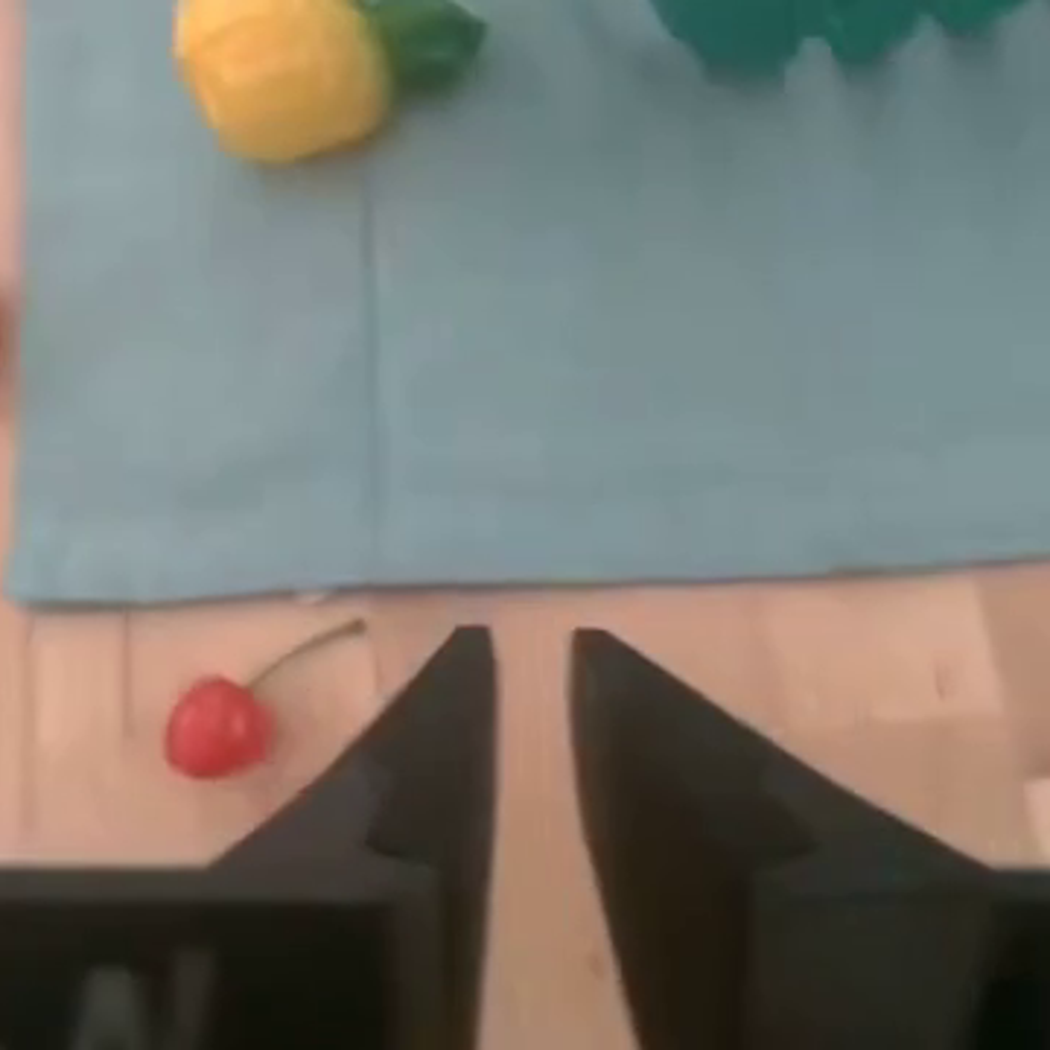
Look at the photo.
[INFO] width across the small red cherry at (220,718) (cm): 2.4
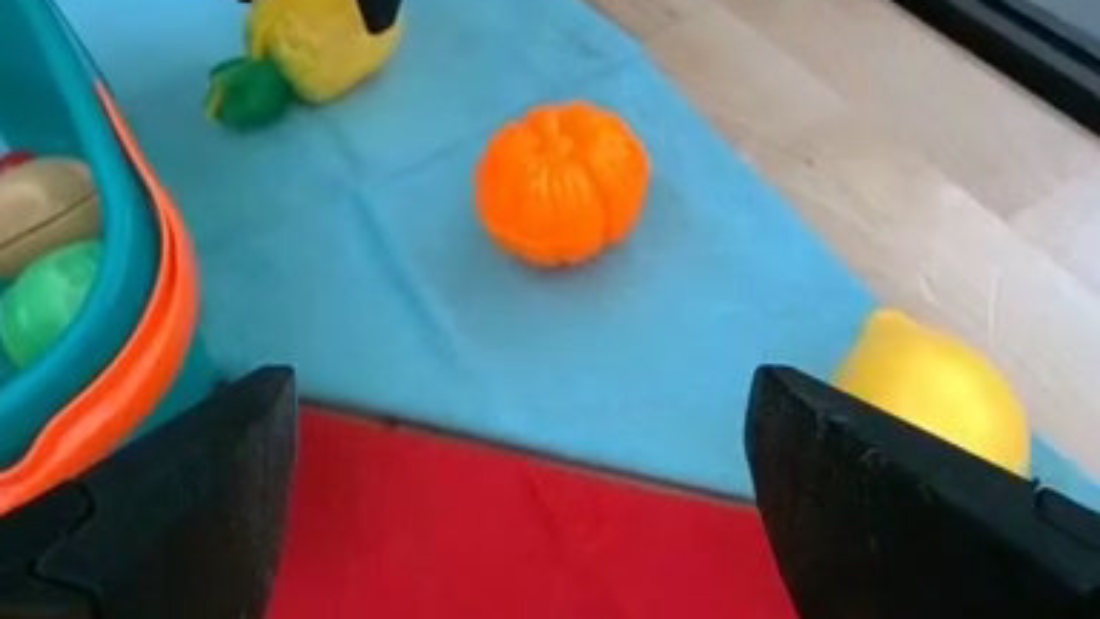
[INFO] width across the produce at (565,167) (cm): 5.0
